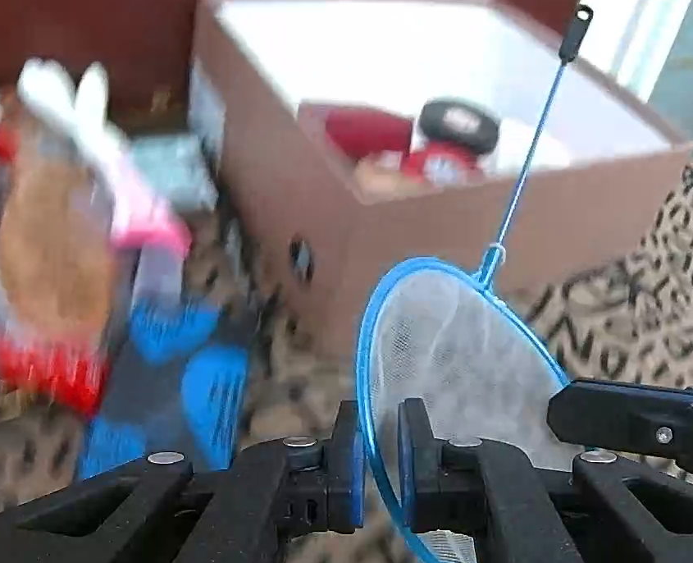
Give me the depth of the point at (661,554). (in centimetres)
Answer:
6.1 cm from the camera.
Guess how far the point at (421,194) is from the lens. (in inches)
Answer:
Roughly 11.1 in.
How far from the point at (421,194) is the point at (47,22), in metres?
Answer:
Roughly 0.311 m in a straight line.
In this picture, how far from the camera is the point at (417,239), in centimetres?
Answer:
Somewhere near 30.8 cm.
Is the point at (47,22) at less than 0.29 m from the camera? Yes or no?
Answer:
No
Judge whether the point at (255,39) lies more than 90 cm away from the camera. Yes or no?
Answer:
No
